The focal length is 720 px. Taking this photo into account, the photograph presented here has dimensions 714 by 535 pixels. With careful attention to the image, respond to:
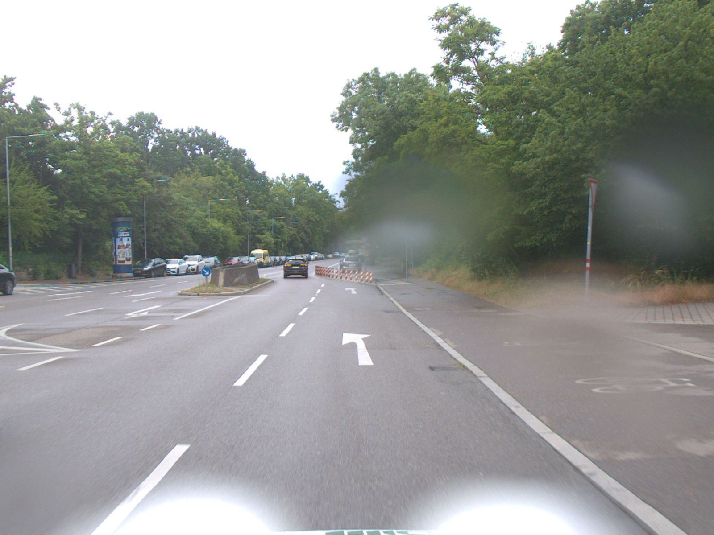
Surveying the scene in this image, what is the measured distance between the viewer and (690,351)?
1099cm

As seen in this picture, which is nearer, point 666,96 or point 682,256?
point 666,96

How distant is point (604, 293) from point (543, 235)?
13.1 feet

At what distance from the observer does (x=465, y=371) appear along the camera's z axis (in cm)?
1016

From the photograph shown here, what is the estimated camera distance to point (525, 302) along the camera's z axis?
74.5ft

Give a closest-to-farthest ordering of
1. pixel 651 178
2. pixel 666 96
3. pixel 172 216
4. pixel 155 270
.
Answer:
pixel 666 96, pixel 651 178, pixel 155 270, pixel 172 216

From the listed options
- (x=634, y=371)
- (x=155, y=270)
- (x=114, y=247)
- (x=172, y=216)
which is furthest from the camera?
(x=172, y=216)

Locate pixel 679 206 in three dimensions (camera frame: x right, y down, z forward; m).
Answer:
(9.30, -1.67, 20.91)

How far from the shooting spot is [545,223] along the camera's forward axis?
26644 mm

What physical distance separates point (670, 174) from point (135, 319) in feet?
50.1

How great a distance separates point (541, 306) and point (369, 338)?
8.75 meters

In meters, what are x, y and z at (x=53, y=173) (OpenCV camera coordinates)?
(-20.80, -6.14, 49.03)

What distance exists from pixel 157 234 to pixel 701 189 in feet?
176

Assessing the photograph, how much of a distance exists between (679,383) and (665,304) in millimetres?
12415

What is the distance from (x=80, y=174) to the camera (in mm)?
52643

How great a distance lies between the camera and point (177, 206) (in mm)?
74939

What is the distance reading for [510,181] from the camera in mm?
28066

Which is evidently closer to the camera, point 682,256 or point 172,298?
point 682,256

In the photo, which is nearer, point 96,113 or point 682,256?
point 682,256

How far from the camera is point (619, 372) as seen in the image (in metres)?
9.37

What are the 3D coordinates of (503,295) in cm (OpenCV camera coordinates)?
(514, 95, 2537)

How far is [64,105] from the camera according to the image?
51.9 meters

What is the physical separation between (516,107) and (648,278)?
25.4 feet
